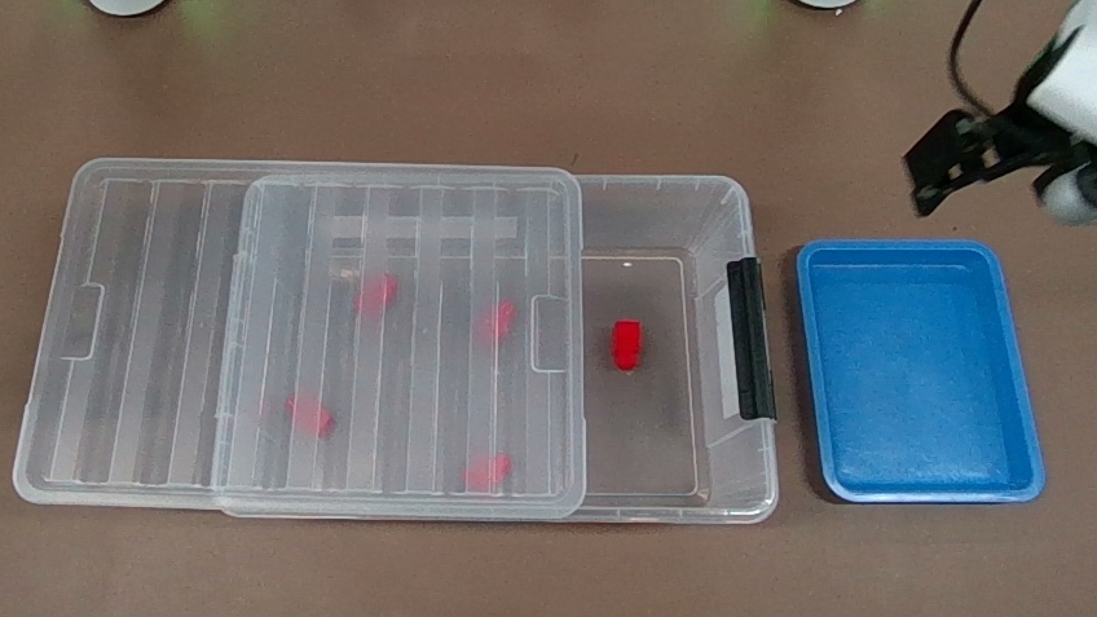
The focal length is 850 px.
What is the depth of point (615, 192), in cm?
119.1
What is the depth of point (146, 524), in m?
1.036
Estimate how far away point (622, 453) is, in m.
1.056
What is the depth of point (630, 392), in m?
1.082
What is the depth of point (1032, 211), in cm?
116.9
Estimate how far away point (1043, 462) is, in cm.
102.4
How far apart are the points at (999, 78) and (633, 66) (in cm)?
53.0
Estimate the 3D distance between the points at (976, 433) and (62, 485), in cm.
105.8
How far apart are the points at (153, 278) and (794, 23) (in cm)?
97.8
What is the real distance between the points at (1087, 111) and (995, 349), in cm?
78.1
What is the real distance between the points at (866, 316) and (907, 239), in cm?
12.0
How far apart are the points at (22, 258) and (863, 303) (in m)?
1.131
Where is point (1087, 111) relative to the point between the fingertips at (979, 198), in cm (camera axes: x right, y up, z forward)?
-6.8, 2.6, -20.3
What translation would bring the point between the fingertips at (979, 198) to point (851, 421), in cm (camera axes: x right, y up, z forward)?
10.0, -24.2, 43.6
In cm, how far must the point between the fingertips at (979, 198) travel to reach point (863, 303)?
52.3
